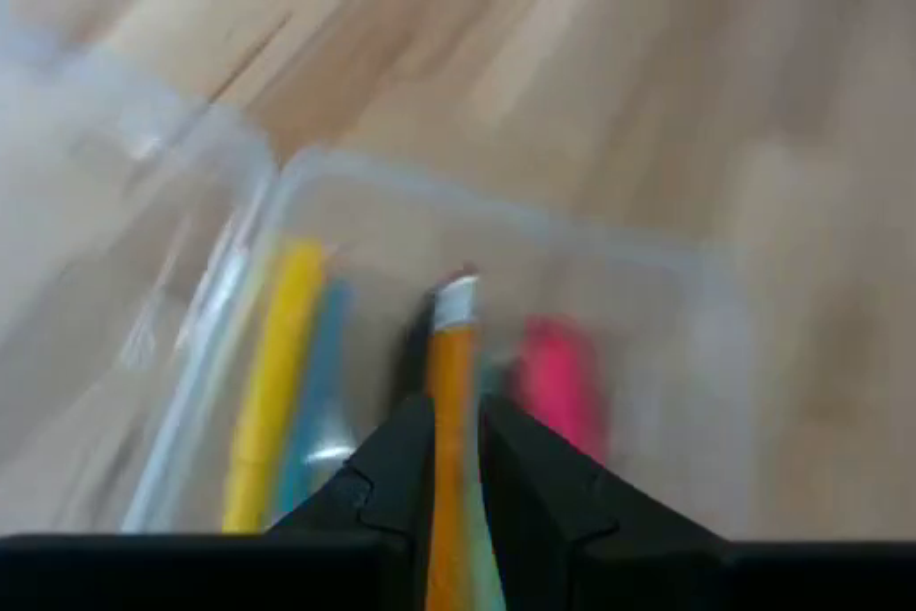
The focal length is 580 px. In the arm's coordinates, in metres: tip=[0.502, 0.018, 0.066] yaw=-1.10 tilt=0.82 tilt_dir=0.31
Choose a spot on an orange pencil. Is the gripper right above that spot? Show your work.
Orange pencil: pixel (450, 384)
Spot straight below the gripper: (409, 487)
Gap right in the picture ≈ 0.007 m
Gap up in the picture ≈ 0.025 m
Picture right, in the arm's axes = (cos(yaw), sin(yaw)) = (cos(-1.10), sin(-1.10)) = (0.454, -0.891)
Picture up, in the arm's axes = (-sin(yaw), cos(yaw)) = (0.891, 0.454)
Move = gap right * picture right + gap up * picture up = 0.007 * (0.454, -0.891) + 0.025 * (0.891, 0.454) = (0.025, 0.005) m
Target = tip + move = (0.502, 0.018) + (0.025, 0.005) = (0.527, 0.023) m
Distance to move = sqrt(0.025^2 + 0.005^2) = 0.025 m
Lined up (within 0.02 m)? 0.025 >= 0.02, so no
